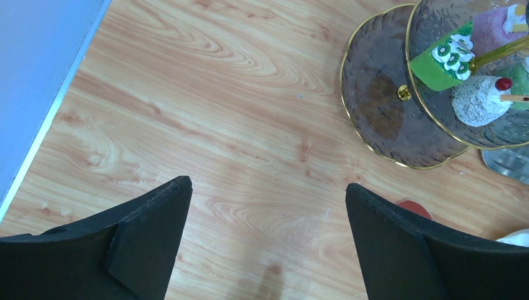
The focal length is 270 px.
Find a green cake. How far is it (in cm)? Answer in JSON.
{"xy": [440, 67], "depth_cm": 26.5}
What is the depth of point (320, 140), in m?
0.394
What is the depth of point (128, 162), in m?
0.353
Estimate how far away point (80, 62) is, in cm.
35.0
